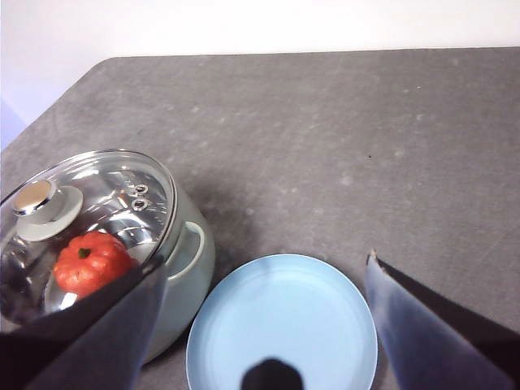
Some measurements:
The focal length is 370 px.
If only the left half of the picture were blacked out, would the pumpkin be mostly blacked out too?
Yes.
Is the pumpkin in the direction the gripper goes when it moves right in the camera image?
No.
